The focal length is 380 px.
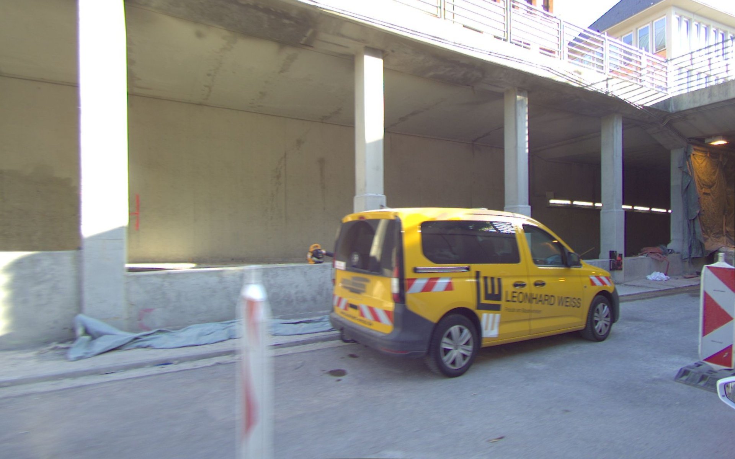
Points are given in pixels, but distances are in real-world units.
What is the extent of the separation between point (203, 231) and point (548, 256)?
8.37 m

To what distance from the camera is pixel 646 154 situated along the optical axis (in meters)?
16.6

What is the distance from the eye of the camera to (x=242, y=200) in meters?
10.4

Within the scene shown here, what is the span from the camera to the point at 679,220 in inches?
503

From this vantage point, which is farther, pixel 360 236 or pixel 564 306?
pixel 564 306

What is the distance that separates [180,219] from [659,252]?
1456 centimetres

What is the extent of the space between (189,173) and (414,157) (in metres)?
7.29

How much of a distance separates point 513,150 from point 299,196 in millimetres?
6049

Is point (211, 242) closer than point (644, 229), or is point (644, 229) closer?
point (211, 242)

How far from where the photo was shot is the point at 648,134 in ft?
41.4

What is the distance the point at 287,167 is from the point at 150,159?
11.4 ft

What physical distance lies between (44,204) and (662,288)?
1490 cm

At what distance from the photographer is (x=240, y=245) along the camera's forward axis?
34.2 feet

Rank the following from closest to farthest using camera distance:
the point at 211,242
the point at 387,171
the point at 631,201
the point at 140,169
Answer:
the point at 140,169 < the point at 211,242 < the point at 387,171 < the point at 631,201

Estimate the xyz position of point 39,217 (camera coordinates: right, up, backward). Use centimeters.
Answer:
(-722, 31, -823)

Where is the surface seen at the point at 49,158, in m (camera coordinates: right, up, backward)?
(-7.08, 1.55, -8.31)

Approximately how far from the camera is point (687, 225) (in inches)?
499

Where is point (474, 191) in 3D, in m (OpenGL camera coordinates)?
(4.11, 1.52, -14.79)

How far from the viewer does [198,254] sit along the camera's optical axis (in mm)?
9873

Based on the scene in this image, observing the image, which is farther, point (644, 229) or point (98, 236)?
point (644, 229)

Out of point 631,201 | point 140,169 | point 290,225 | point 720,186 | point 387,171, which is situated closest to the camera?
point 140,169

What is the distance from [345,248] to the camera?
460 centimetres

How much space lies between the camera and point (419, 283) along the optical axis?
12.5 feet
